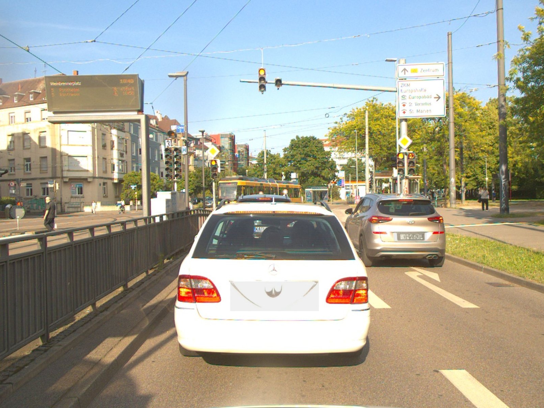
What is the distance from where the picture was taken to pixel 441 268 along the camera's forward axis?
12021 millimetres

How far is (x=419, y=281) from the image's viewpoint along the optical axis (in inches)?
406

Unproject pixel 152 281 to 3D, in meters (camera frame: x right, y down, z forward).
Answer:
(-1.90, 1.17, 8.75)

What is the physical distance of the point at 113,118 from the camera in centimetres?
984

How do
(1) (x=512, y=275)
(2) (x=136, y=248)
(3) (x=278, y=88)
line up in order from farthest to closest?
(3) (x=278, y=88)
(1) (x=512, y=275)
(2) (x=136, y=248)

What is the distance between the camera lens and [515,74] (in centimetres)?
2334

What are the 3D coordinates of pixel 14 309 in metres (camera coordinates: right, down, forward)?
(-2.04, 0.80, 4.39)

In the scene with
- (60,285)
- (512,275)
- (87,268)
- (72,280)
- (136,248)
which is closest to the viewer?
(60,285)

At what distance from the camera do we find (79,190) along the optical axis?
78.0m

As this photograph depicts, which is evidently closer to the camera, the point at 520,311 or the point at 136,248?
the point at 520,311

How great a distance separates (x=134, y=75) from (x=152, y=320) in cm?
486

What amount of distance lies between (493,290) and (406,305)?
7.25 feet

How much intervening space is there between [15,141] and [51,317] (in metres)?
81.4

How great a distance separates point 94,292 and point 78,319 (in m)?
0.40

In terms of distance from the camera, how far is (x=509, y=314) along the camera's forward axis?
24.1 feet

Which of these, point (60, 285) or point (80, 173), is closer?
point (60, 285)

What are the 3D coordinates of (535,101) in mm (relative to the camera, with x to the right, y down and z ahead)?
(11700, -4335, 24147)

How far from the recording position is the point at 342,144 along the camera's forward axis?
233 ft

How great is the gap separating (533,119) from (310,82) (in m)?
11.8

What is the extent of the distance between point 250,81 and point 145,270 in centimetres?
1278

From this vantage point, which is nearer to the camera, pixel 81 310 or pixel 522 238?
pixel 81 310

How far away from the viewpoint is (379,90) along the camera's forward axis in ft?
67.7

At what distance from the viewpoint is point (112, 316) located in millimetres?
6348
